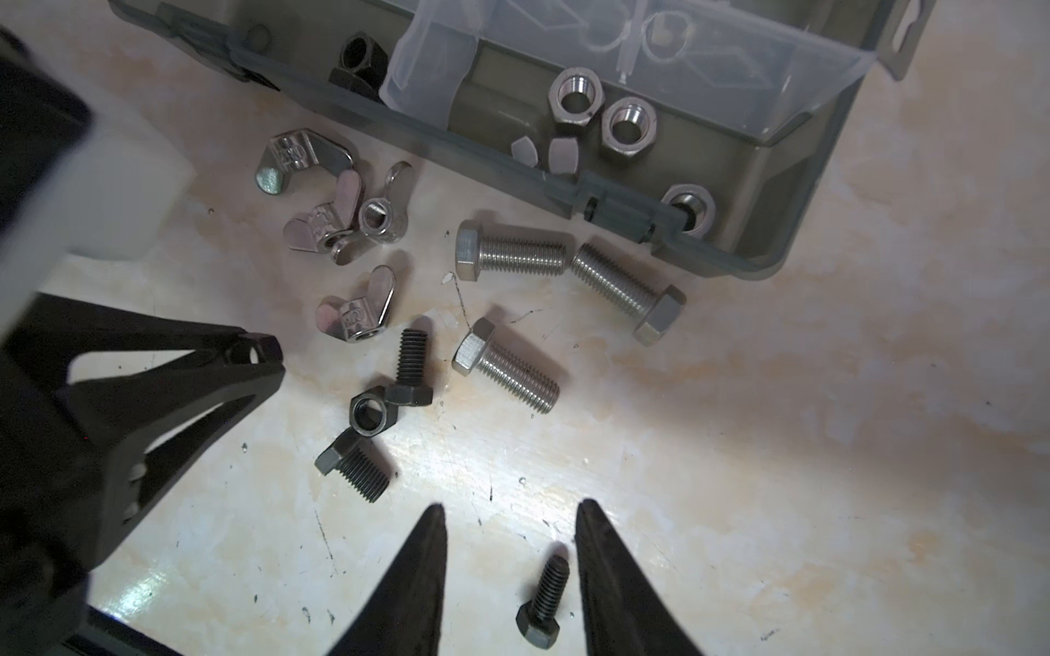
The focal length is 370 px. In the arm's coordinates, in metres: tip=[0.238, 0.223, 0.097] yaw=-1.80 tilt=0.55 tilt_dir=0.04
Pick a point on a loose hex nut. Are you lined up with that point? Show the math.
Loose hex nut: pixel (369, 413)
Spot straight below the gripper: (544, 441)
Gap right in the image ~ -0.091 m
Gap up in the image ~ 0.010 m
Image right, in the arm's axes = (cos(yaw), sin(yaw)) = (cos(-1.80), sin(-1.80)) = (-0.227, -0.974)
Image up, in the arm's axes = (-sin(yaw), cos(yaw)) = (0.974, -0.227)
Move = gap right * image right + gap up * image up = -0.091 * (-0.227, -0.974) + 0.010 * (0.974, -0.227) = (0.030, 0.086) m
New position = tip + move = (0.238, 0.223) + (0.030, 0.086) = (0.268, 0.309) m
Length of the move = sqrt(0.030**2 + 0.086**2) = 0.091 m
Lined up (within 0.02 m)? 0.091 >= 0.02, so no
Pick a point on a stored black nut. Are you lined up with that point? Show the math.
Stored black nut: pixel (359, 53)
Spot straight below the gripper: (544, 441)
Gap right in the image ~ -0.094 m
Gap up in the image ~ 0.181 m
Image right, in the arm's axes = (cos(yaw), sin(yaw)) = (cos(-1.80), sin(-1.80)) = (-0.227, -0.974)
Image up, in the arm's axes = (-sin(yaw), cos(yaw)) = (0.974, -0.227)
Move = gap right * image right + gap up * image up = -0.094 * (-0.227, -0.974) + 0.181 * (0.974, -0.227) = (0.198, 0.050) m
New position = tip + move = (0.238, 0.223) + (0.198, 0.050) = (0.436, 0.273) m
Length of the move = sqrt(0.198**2 + 0.050**2) = 0.204 m
Lined up (within 0.02 m)? 0.204 >= 0.02, so no
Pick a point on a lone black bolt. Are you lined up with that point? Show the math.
Lone black bolt: pixel (544, 602)
Spot straight below the gripper: (544, 441)
Gap right in the image ~ 0.002 m
Gap up in the image ~ -0.066 m
Image right, in the arm's axes = (cos(yaw), sin(yaw)) = (cos(-1.80), sin(-1.80)) = (-0.227, -0.974)
Image up, in the arm's axes = (-sin(yaw), cos(yaw)) = (0.974, -0.227)
Move = gap right * image right + gap up * image up = 0.002 * (-0.227, -0.974) + (-0.066) * (0.974, -0.227) = (-0.065, 0.013) m
New position = tip + move = (0.238, 0.223) + (-0.065, 0.013) = (0.173, 0.236) m
Length of the move = sqrt((-0.065)**2 + 0.013**2) = 0.066 m
Lined up (within 0.02 m)? 0.066 >= 0.02, so no
